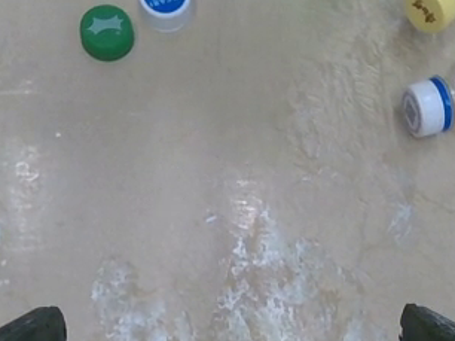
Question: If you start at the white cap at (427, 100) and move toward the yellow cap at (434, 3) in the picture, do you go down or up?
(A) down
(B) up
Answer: B

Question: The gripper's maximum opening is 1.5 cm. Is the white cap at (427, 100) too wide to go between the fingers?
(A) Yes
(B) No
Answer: A

